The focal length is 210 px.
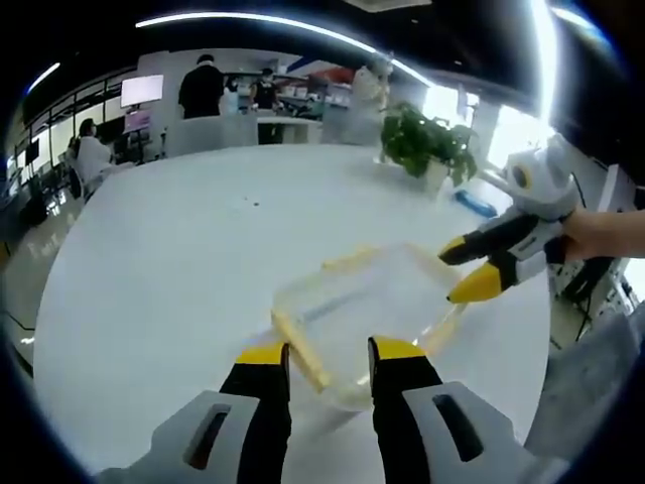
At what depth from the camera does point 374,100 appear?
50.26 inches

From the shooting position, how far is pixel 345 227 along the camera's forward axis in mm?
381

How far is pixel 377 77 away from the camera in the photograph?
1.222m

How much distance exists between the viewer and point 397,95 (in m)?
4.455

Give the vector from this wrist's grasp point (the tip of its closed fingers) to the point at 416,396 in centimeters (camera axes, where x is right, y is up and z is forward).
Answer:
(3.2, 0.0, -7.1)

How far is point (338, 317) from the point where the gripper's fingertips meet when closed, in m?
0.092

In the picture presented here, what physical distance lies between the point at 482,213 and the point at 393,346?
2.465 ft

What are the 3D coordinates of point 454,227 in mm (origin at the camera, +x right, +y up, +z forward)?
(314, 41, 471)

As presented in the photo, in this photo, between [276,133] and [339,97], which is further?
[339,97]

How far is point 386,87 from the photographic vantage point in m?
1.292

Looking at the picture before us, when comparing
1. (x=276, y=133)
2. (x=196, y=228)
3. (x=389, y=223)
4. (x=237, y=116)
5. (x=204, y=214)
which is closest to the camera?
(x=196, y=228)

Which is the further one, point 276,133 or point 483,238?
point 276,133

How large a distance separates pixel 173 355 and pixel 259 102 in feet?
13.215

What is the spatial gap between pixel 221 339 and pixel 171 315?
69 mm

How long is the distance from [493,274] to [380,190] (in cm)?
48.2

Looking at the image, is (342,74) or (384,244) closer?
(384,244)

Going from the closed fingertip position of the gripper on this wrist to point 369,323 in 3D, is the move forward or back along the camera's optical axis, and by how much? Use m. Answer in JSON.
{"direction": "forward", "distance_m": 0.085}

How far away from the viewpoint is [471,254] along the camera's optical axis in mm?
204

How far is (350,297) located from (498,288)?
155mm

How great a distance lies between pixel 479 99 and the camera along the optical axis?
3.073m

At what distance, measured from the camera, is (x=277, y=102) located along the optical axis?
3.164 metres

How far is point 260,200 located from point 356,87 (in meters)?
1.378

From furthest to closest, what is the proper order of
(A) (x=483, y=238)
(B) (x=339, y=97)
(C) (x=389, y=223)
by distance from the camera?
(B) (x=339, y=97) > (C) (x=389, y=223) > (A) (x=483, y=238)

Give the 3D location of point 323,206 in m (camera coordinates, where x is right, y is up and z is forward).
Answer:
(-0.012, 0.078, 0.437)

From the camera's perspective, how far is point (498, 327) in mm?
225

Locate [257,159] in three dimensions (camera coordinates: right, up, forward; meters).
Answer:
(-0.250, 0.295, 0.683)

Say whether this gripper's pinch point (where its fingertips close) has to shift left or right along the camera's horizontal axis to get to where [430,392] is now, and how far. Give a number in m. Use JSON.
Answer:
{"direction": "right", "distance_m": 0.037}
